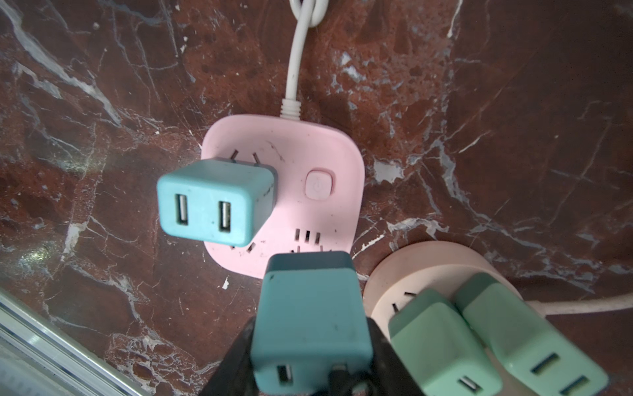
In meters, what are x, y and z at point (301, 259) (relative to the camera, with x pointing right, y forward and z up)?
(-0.003, 0.101, -0.026)

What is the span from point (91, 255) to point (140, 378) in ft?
0.47

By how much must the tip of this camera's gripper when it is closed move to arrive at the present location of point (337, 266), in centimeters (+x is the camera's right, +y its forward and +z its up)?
(1.4, 0.3, 2.3)

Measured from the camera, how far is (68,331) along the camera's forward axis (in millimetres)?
235

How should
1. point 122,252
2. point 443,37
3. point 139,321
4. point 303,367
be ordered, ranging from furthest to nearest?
1. point 139,321
2. point 122,252
3. point 443,37
4. point 303,367

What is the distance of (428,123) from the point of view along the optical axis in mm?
141

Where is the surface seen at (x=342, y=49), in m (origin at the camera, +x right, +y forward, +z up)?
(0.021, 0.134, 0.084)

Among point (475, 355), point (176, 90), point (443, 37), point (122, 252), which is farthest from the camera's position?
point (122, 252)

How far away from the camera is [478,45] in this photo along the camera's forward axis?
12.6 cm

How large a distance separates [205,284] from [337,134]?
6.56 inches

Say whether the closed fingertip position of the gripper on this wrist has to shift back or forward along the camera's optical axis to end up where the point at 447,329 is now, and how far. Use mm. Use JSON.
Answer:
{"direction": "forward", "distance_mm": 19}

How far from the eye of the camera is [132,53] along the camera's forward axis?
0.15 meters

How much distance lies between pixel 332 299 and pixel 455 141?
125 millimetres

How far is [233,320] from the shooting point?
0.676 feet

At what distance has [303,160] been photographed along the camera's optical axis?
126mm

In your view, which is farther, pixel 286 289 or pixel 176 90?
pixel 176 90

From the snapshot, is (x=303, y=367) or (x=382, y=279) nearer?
(x=303, y=367)

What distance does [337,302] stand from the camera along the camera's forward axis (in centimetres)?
8.3

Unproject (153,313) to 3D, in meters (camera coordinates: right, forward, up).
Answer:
(-0.148, 0.214, -0.102)

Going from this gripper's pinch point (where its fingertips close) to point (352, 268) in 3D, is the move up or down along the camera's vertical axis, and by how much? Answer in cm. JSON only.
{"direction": "up", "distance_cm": 2.2}

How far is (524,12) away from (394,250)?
14.8cm

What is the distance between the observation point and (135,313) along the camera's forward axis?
0.711 ft

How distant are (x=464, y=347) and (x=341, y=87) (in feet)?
0.48

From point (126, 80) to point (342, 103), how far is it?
0.485 ft

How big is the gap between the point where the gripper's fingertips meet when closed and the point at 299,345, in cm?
2.4

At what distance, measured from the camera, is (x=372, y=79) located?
137mm

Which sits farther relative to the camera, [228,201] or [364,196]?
[364,196]
